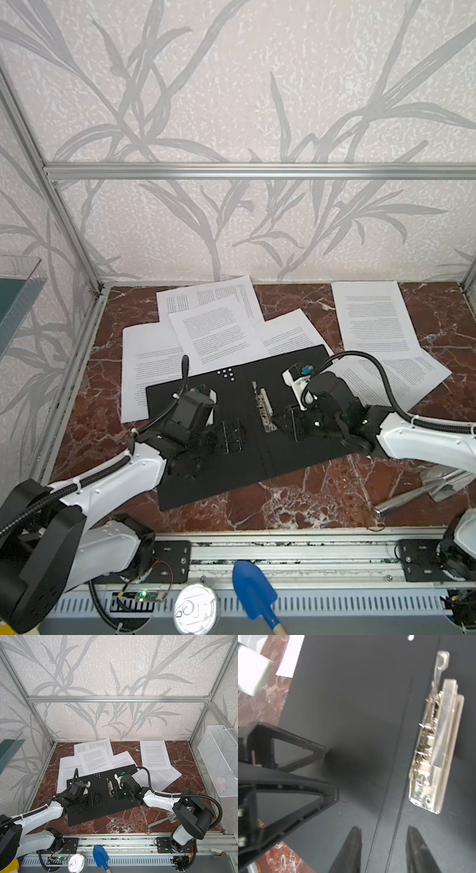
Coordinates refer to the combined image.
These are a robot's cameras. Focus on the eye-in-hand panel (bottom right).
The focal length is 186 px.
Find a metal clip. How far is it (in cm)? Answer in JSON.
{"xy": [435, 740], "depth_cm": 16.5}
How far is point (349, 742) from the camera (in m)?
0.224
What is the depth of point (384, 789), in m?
0.186
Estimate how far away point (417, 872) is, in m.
0.066
